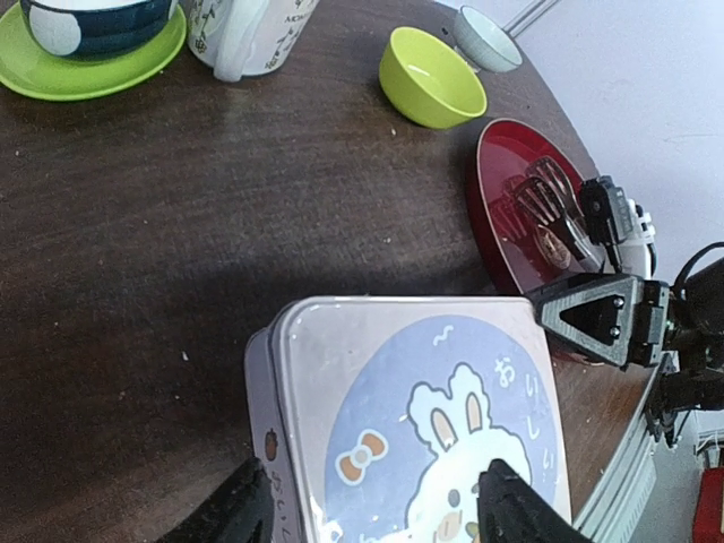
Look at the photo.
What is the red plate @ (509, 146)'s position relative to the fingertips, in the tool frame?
0.164 meters to the right, 0.063 meters up, 0.397 meters forward.
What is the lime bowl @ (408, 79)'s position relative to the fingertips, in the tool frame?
0.027 meters to the right, 0.122 meters up, 0.262 meters forward.
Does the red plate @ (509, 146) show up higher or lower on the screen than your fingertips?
Higher.
